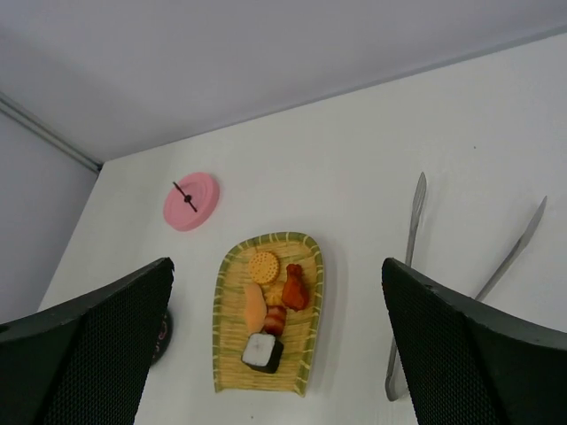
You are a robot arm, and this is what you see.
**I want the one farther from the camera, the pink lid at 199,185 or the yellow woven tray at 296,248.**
That would be the pink lid.

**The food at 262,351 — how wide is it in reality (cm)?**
Around 4.4 cm across.

